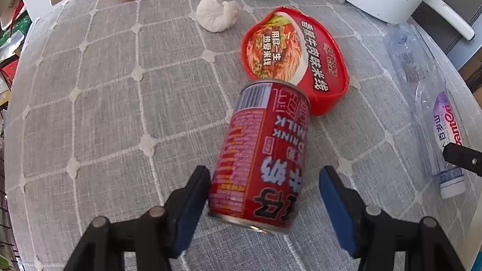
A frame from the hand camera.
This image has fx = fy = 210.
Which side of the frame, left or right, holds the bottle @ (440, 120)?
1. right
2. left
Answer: 1.
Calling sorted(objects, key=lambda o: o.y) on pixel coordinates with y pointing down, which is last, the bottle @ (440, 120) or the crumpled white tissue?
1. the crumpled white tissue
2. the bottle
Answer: 2.
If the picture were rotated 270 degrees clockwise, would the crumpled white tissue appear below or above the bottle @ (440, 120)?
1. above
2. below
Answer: 2.
